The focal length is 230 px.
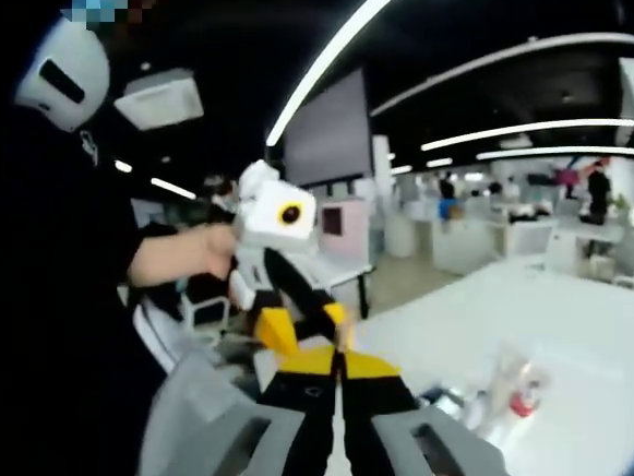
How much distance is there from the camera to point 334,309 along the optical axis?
7.94 inches

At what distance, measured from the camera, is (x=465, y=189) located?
399.9 centimetres

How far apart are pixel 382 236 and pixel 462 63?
315.6 centimetres

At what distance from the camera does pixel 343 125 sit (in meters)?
0.660

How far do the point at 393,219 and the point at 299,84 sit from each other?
2505mm

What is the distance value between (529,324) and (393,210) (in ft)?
12.024

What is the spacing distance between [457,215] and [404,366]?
108.94 inches

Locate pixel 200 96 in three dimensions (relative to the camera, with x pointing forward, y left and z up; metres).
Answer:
(2.080, 1.404, 1.634)

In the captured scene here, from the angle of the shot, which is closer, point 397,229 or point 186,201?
point 397,229

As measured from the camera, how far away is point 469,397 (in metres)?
0.280

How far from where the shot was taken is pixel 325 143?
2.502 ft

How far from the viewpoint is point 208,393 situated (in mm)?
260

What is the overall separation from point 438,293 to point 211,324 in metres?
1.507

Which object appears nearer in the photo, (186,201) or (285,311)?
(285,311)

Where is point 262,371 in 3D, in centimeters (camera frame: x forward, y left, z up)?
(49.1, 14.1, -32.5)

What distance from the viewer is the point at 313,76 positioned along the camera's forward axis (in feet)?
6.704

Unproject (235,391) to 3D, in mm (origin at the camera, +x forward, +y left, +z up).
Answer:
(296, 138, -243)

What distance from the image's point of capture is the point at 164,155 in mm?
3527

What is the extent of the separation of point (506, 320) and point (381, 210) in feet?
12.321

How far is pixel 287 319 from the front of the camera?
172 mm

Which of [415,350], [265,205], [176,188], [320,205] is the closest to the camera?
[265,205]

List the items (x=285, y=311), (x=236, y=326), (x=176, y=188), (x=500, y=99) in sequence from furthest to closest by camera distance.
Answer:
(x=176, y=188)
(x=500, y=99)
(x=236, y=326)
(x=285, y=311)

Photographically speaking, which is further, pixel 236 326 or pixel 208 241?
pixel 236 326
